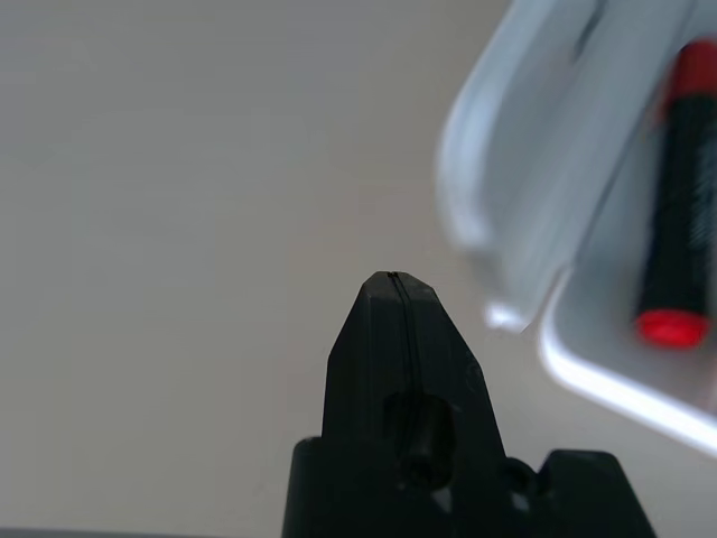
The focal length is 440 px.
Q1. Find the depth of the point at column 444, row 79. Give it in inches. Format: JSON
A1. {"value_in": 8.4}

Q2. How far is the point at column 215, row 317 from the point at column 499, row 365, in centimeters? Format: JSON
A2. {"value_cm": 12.0}

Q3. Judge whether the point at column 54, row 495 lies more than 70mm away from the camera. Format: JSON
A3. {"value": true}

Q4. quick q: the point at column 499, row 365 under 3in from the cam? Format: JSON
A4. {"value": false}

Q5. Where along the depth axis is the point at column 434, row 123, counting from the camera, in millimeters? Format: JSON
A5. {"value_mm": 204}

